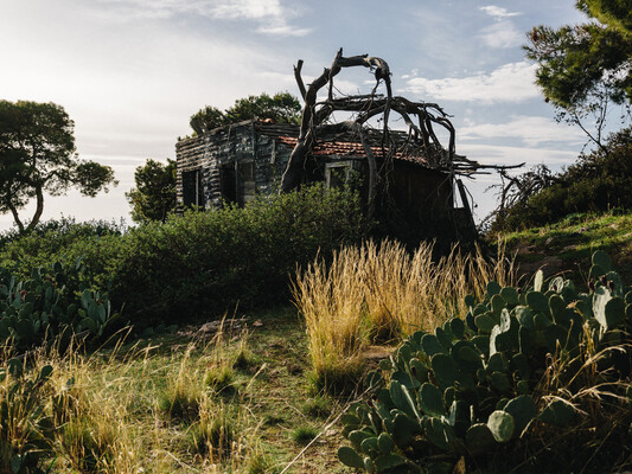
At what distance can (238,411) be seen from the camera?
3339mm

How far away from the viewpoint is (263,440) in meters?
3.26

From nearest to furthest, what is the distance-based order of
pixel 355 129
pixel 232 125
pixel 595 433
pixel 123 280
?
pixel 595 433 → pixel 123 280 → pixel 355 129 → pixel 232 125

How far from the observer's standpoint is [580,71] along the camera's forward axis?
49.0ft

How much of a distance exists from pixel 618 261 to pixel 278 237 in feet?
18.8

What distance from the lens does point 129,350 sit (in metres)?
5.20

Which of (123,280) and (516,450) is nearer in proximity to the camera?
(516,450)

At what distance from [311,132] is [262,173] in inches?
106

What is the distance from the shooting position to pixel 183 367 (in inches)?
140

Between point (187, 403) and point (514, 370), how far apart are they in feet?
7.19

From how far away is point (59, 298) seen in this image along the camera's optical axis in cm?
620

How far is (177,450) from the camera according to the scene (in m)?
3.10

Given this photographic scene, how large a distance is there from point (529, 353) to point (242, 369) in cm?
245

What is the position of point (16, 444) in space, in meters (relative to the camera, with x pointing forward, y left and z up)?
(2.89, 1.74, -1.20)

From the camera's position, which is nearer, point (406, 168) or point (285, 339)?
point (285, 339)

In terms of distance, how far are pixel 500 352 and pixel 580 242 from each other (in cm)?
891

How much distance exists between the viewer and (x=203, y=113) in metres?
24.6

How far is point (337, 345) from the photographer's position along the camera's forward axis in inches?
162

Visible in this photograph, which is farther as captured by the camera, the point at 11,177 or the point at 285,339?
the point at 11,177

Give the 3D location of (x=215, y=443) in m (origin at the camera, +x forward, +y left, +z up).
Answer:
(3.15, 0.63, -1.29)

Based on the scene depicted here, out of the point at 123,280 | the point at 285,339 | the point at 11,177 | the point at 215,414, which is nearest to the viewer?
the point at 215,414

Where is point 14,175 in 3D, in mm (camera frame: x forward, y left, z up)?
(23423, 14134, 2867)

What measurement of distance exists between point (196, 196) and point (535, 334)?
1456cm
